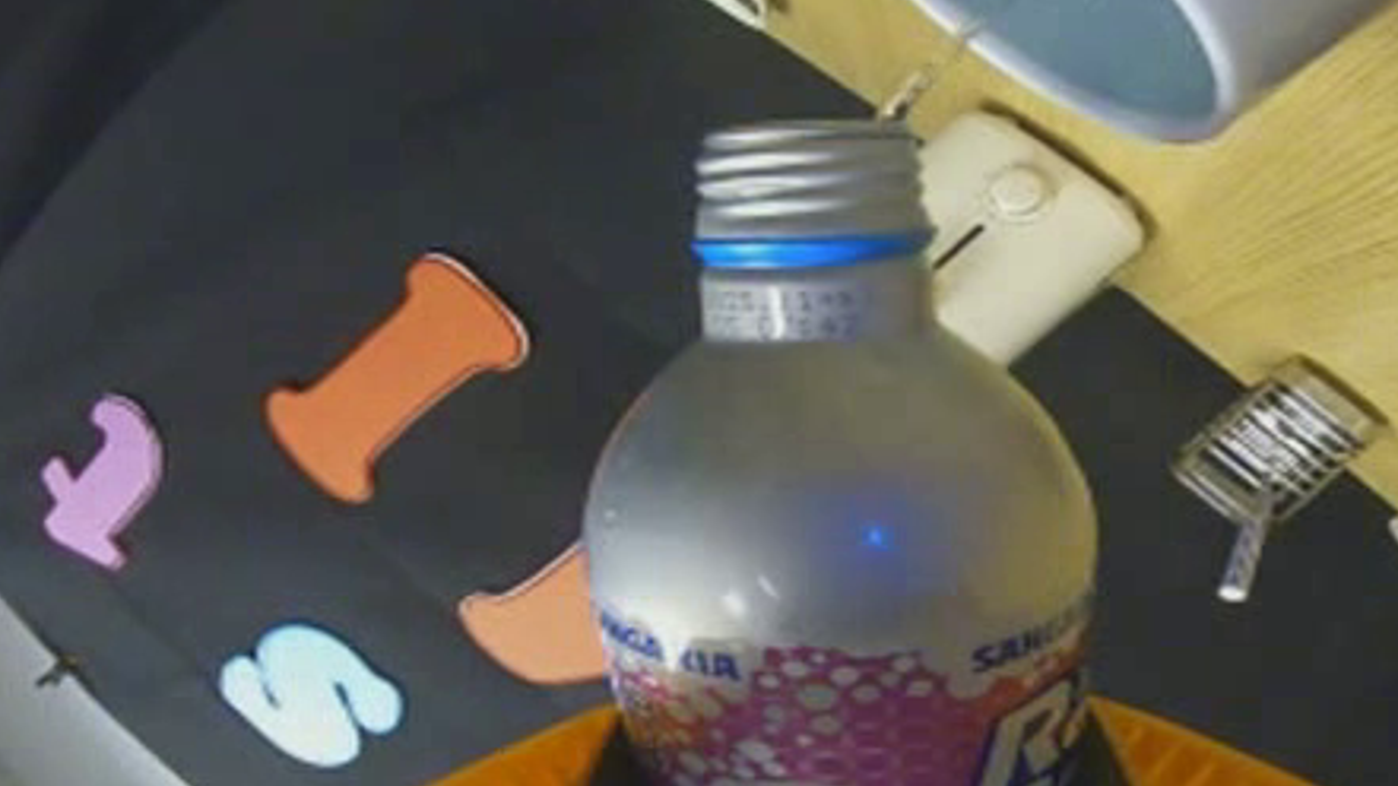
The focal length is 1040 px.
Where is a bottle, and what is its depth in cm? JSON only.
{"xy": [841, 534], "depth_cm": 10.1}
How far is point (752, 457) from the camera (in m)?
0.105
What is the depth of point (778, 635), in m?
0.101
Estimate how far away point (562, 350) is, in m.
0.778
